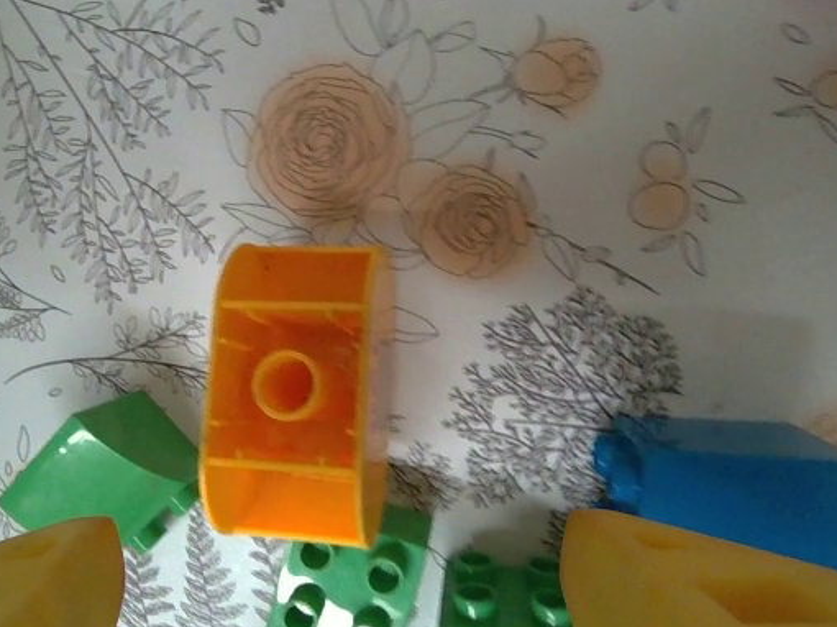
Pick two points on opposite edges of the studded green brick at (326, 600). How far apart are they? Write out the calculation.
Actual size ≈ 3.0 cm
Edge pixels: (278, 588), (407, 620)
Size in the image = √((407 − 278)² + (620 − 588)²) = 133 px
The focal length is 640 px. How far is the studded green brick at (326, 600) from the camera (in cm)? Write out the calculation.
Depth = focal length × actual size ÷ size in the image = 640 × 3.0 ÷ 133 = 14.4 cm
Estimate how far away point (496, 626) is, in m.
0.130
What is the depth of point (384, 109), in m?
0.159
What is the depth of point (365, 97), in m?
0.160
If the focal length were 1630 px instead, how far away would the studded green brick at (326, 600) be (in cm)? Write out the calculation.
Depth = focal length × actual size ÷ size in the image = 1630 × 3.0 ÷ 133 = 36.8 cm
